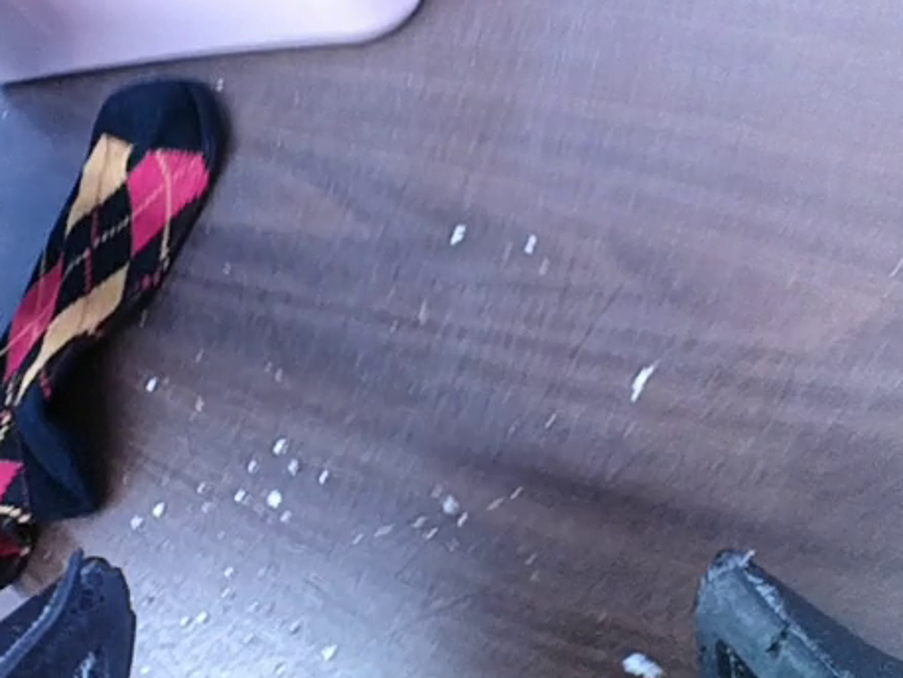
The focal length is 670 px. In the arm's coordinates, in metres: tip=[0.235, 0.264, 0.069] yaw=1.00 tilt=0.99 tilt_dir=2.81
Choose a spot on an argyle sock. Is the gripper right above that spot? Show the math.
Argyle sock: at (135, 205)
Where the gripper would land: (499, 601)
Offset right in the image ≈ -0.120 m
Offset up in the image ≈ 0.131 m
Image right, in the arm's axes = (cos(yaw), sin(yaw)) = (cos(1.00), sin(1.00)) = (0.540, 0.841)
Image up, in the arm's axes = (-sin(yaw), cos(yaw)) = (-0.841, 0.540)
Move = offset right * image right + offset up * image up = -0.120 * (0.540, 0.841) + 0.131 * (-0.841, 0.540) = (-0.175, -0.030) m
Goal = tip + move = (0.235, 0.264) + (-0.175, -0.030) = (0.060, 0.234) m
Distance to move = sqrt((-0.175)^2 + (-0.030)^2) = 0.178 m
Lined up (within 0.02 m)? 0.178 >= 0.02, so no
